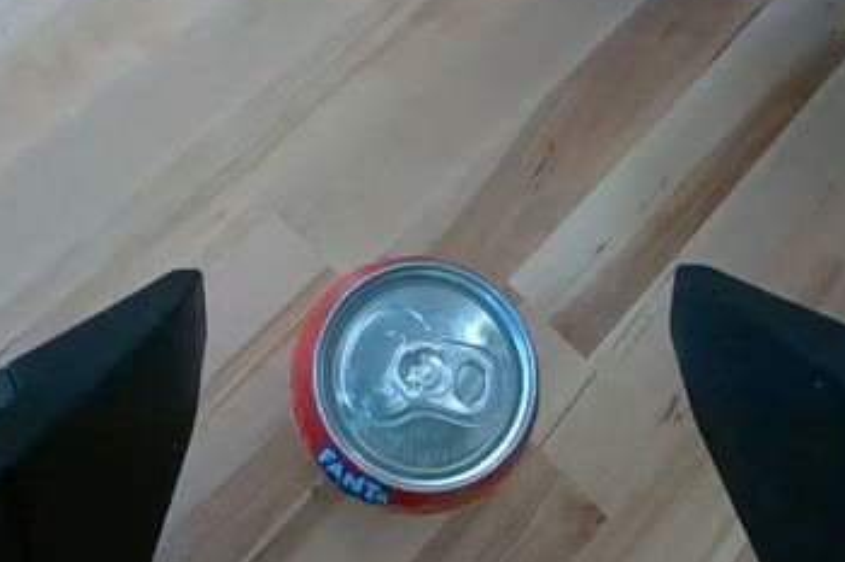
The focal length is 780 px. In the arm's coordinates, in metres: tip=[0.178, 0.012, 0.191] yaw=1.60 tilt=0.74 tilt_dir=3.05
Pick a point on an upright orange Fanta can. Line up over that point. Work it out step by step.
Upright orange Fanta can: pixel (414, 384)
Going straight down, the gripper lands at: (377, 384)
Offset right in the image ≈ 0.008 m
Offset up in the image ≈ 0.001 m
Image right, in the arm's axes = (cos(yaw), sin(yaw)) = (cos(1.60), sin(1.60)) = (-0.029, 1.000)
Image up, in the arm's axes = (-sin(yaw), cos(yaw)) = (-1.000, -0.029)
Move = offset right × image right + offset up × image up = 0.008 × (-0.029, 1.000) + 0.001 × (-1.000, -0.029) = (-0.001, 0.008) m
Target = tip + move = (0.178, 0.012) + (-0.001, 0.008) = (0.177, 0.020) m
Length of the move = √((-0.001)² + 0.008²) = 0.008 m
Lined up before moving (within 0.02 m)? 0.008 < 0.02, so yes
